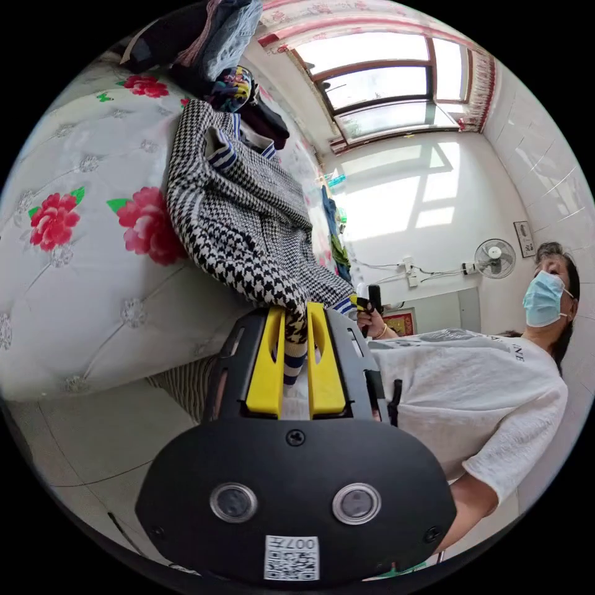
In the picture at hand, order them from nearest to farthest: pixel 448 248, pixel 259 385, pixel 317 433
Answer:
1. pixel 317 433
2. pixel 259 385
3. pixel 448 248

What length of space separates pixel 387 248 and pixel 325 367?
202.6 cm

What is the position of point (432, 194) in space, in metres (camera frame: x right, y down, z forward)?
(1.499, -1.235, 1.431)

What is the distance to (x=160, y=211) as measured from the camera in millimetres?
186

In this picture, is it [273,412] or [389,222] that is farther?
[389,222]

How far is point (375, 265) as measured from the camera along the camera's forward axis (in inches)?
71.94

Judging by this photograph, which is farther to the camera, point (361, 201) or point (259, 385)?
point (361, 201)

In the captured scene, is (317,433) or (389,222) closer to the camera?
(317,433)

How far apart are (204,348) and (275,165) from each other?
59.2cm

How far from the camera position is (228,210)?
296mm

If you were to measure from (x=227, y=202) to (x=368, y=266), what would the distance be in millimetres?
1812

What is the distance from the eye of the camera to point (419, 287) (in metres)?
1.653

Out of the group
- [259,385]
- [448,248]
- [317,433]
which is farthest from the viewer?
[448,248]

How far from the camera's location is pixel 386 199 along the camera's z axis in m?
1.705

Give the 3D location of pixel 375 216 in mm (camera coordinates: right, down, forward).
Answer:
(856, -993, 1788)

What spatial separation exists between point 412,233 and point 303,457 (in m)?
2.150

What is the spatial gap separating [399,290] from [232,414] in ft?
6.620

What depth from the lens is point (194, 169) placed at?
0.663 ft

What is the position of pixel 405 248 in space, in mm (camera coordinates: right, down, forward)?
(1136, -591, 1673)

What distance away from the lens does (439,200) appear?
1.407 metres

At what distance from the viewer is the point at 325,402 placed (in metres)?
0.063

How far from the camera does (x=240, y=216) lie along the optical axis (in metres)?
0.343
